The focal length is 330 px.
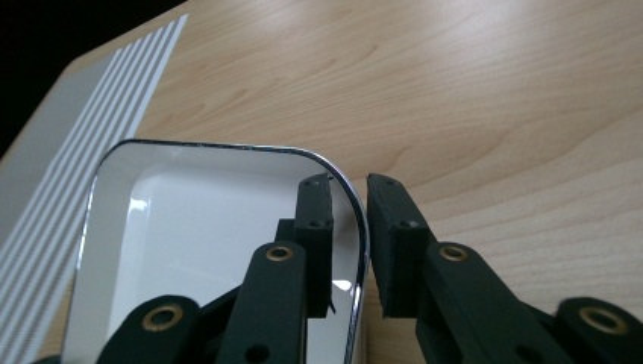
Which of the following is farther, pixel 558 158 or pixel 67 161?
pixel 67 161

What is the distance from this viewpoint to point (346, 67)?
0.241 metres

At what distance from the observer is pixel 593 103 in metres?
0.150

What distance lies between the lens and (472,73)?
0.189 m

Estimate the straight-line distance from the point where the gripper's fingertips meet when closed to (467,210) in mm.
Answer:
72

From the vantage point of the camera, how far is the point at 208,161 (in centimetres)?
16.5

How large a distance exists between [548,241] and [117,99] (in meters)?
0.459

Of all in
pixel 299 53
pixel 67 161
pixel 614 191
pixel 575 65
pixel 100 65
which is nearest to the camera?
pixel 614 191

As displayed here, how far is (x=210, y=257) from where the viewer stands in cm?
16.0

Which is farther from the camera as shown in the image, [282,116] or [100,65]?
[100,65]

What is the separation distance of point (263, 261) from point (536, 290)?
11.4cm

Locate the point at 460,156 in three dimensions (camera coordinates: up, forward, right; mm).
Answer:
(12, 167, 71)

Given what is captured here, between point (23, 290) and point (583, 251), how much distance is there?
1.319ft

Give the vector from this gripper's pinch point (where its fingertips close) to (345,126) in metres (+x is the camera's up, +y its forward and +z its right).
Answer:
(0.042, 0.100, 0.007)

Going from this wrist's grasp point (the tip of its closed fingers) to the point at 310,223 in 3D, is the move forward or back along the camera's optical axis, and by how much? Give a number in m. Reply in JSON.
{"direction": "back", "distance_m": 0.035}

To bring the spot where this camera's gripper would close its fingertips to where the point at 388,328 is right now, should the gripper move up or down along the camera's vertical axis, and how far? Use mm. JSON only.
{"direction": "down", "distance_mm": 57}

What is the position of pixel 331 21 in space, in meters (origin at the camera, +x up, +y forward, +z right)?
(0.136, 0.280, 0.009)

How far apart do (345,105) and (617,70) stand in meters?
0.141

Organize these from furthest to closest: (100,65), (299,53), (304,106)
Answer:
(100,65), (299,53), (304,106)

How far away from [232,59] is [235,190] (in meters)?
0.209

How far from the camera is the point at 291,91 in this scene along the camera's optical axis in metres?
0.256

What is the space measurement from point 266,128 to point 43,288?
23.4 cm

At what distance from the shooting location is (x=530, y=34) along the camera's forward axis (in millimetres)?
184

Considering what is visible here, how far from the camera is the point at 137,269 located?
17.1 cm

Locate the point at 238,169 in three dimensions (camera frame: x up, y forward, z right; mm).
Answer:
(6, 162, -40)

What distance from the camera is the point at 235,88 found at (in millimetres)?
295
